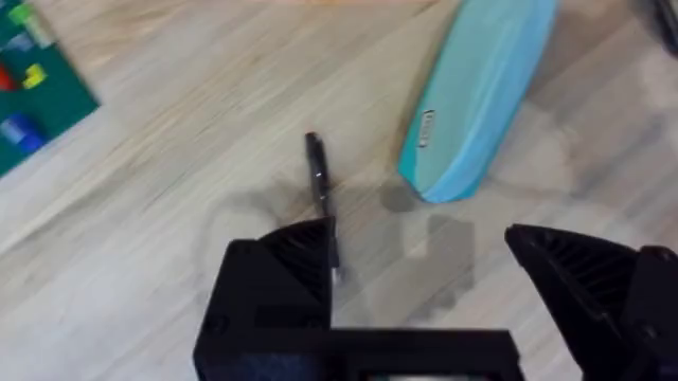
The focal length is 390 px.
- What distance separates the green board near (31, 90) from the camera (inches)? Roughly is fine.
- 14 in.
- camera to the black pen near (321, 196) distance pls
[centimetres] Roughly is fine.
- 36 cm.
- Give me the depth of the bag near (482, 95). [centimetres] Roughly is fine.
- 28 cm.
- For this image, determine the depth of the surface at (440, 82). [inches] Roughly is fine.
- 13 in.
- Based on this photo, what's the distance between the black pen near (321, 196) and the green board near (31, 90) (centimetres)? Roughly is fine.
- 29 cm.
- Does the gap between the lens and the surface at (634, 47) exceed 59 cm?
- No.
